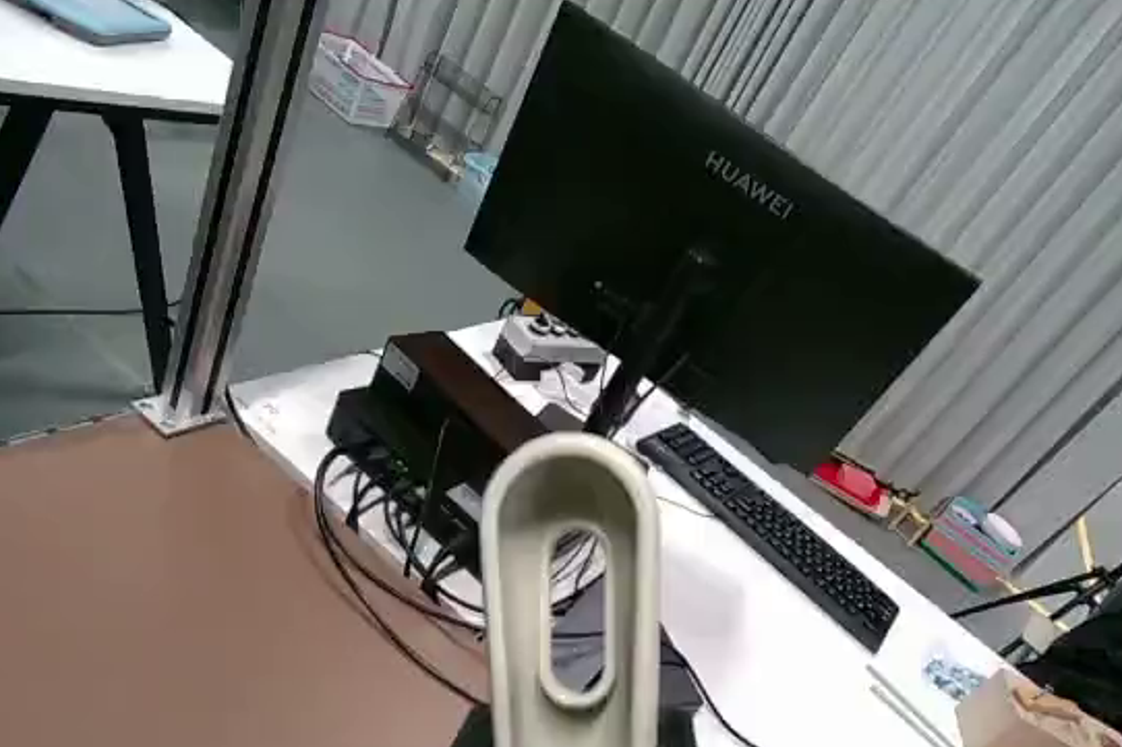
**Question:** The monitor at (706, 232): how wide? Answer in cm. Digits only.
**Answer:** 27.6

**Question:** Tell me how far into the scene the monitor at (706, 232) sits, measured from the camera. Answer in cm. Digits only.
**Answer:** 89.2

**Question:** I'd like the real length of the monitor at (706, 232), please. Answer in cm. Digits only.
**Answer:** 52.4

